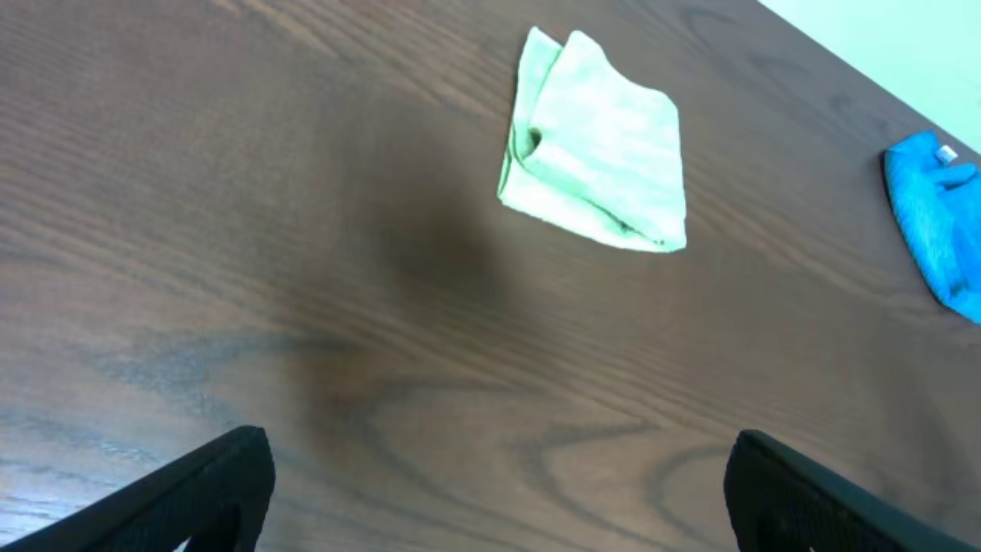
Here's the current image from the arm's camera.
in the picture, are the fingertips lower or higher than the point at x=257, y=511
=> The fingertips are higher in the picture.
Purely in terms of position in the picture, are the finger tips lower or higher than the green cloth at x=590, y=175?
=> In the picture, the finger tips appear lower than the green cloth at x=590, y=175.
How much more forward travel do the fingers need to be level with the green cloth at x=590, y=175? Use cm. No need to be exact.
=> 27 cm in the pointing direction.
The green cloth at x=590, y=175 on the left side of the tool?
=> Nope
